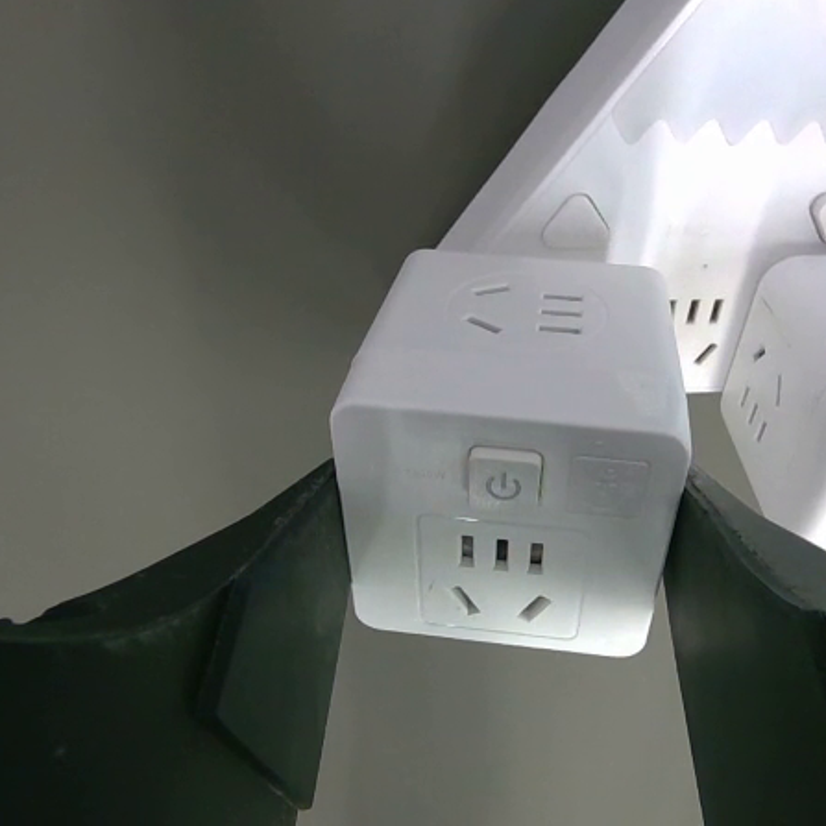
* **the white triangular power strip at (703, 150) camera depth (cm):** 16
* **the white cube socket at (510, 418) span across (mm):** 57
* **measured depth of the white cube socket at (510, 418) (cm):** 11
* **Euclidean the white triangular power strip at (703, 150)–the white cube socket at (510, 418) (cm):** 9
